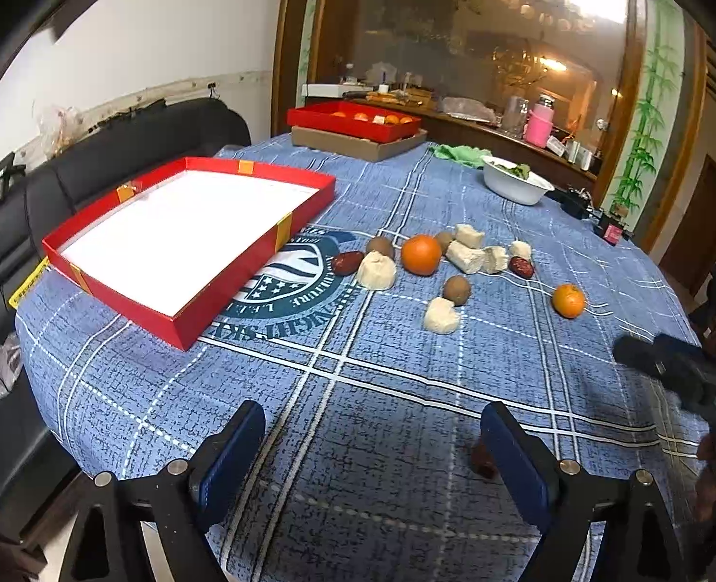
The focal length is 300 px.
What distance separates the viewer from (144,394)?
0.125 metres

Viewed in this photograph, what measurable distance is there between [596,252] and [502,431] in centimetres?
46.1

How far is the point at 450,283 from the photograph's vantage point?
0.214 metres

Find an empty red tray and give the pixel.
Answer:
(184, 238)

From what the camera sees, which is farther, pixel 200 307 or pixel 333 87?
pixel 333 87

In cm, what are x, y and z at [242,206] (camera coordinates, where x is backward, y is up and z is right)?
(-30.5, 9.7, -12.9)

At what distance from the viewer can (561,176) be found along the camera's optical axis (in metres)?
0.728

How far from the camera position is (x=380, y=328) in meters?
0.192

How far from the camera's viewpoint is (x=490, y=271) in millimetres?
260

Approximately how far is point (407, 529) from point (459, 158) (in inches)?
27.18

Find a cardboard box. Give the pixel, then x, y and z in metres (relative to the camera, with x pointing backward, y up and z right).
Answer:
(357,128), at (-0.514, 0.318, -0.004)

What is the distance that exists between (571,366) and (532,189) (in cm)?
36.4

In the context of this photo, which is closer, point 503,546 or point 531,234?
point 503,546

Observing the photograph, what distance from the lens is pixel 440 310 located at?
7.56 inches

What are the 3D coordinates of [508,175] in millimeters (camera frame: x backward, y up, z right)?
(-413, 197, 242)

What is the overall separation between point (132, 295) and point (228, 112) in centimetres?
131.6

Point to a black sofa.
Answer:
(102,147)

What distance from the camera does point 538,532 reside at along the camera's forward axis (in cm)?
8.5

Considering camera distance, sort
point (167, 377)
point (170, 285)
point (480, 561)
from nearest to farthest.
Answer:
point (480, 561)
point (167, 377)
point (170, 285)

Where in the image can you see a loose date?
[481, 457]

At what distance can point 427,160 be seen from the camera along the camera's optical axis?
56.8 centimetres
